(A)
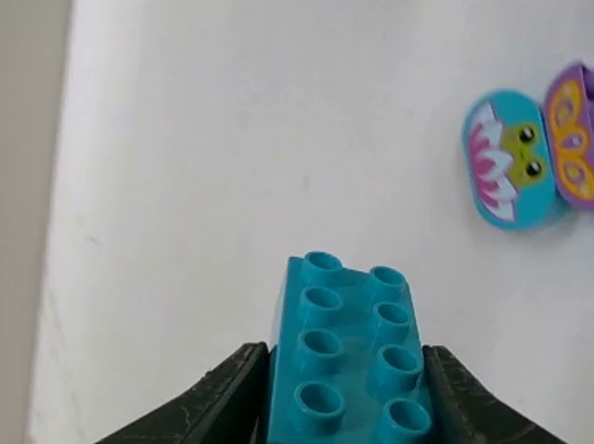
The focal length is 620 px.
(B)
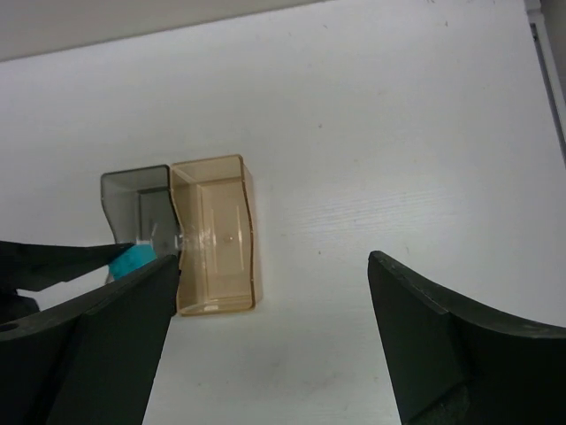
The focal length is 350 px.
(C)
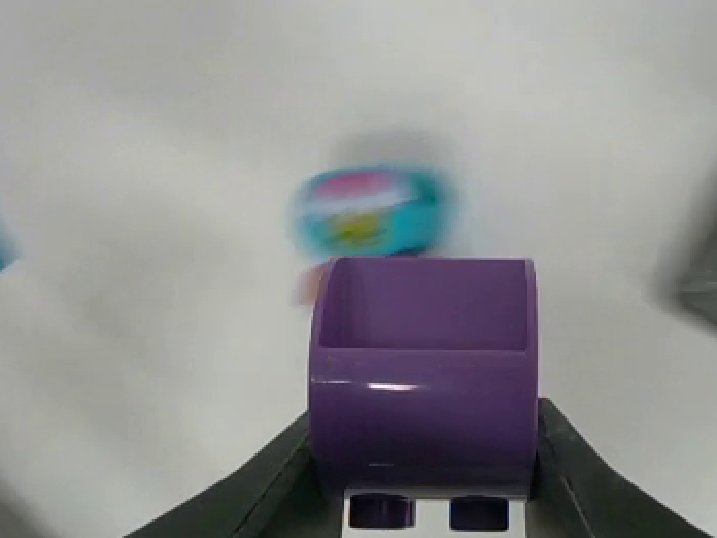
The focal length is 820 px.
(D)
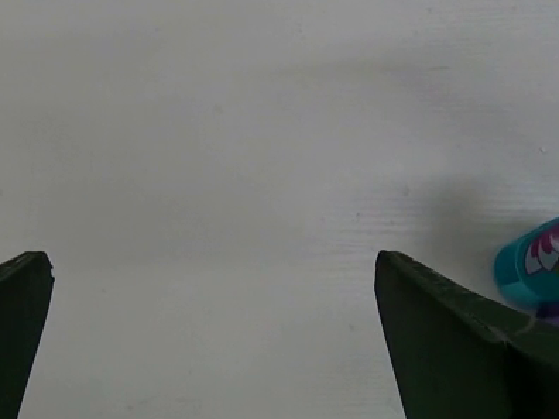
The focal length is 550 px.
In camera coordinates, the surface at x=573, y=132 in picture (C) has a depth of 33cm.
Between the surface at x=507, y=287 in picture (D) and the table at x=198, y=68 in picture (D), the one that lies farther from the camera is the table at x=198, y=68 in picture (D).
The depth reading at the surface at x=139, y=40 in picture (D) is 38cm.
